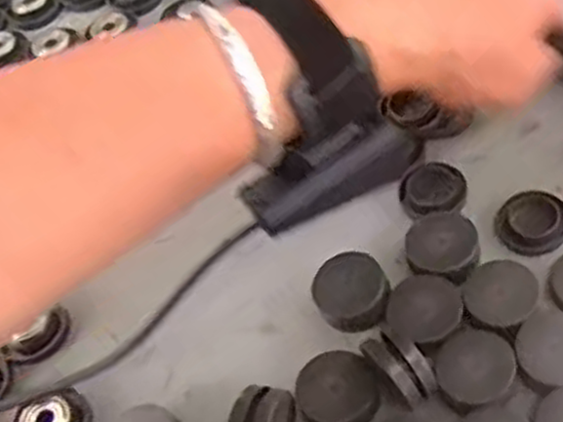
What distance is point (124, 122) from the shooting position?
0.235 meters

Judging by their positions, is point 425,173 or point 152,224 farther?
point 425,173

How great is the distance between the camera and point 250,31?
0.918 ft

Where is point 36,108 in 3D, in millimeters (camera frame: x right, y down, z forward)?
(-65, -27, 232)

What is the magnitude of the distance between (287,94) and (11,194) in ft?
0.320

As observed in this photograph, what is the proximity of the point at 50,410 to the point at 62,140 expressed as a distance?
16.7 centimetres

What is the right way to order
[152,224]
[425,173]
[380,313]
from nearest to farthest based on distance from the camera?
[152,224]
[380,313]
[425,173]

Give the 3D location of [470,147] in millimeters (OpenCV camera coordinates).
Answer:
(95, -32, 384)

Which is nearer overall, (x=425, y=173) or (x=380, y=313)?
(x=380, y=313)

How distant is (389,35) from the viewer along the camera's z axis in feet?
0.972

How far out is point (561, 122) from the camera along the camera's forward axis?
1.237 feet

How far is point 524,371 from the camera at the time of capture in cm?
30.0

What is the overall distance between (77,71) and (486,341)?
183mm

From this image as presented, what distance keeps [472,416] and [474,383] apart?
0.014 metres

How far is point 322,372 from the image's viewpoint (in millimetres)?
325

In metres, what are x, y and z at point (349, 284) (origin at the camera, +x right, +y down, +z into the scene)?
(0.031, 0.032, 0.342)

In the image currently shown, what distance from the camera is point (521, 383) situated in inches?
11.71

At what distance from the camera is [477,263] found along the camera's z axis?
13.17 inches

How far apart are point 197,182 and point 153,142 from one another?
36 mm

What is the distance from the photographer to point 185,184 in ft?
0.886

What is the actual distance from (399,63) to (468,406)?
0.137m

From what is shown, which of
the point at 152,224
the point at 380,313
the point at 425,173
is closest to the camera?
the point at 152,224
